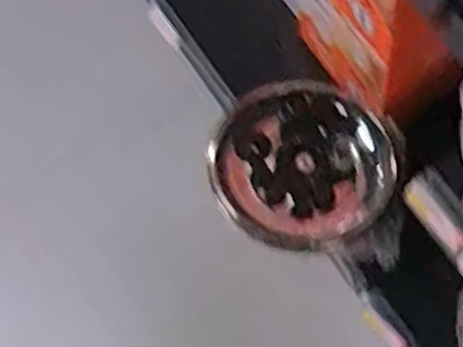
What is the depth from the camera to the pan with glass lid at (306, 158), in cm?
136.2
